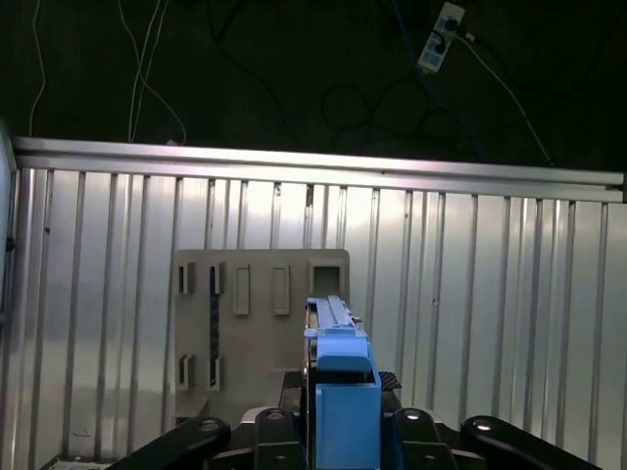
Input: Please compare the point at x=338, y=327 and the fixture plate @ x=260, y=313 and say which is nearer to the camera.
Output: The point at x=338, y=327.
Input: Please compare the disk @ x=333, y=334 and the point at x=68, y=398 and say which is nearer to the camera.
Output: The disk @ x=333, y=334.
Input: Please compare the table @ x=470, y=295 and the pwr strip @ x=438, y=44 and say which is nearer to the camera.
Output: The table.
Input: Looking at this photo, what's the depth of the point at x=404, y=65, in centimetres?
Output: Approx. 130.5 cm.
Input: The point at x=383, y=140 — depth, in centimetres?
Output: Approx. 130.9 cm.
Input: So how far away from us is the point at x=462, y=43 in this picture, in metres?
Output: Approx. 1.310 m.
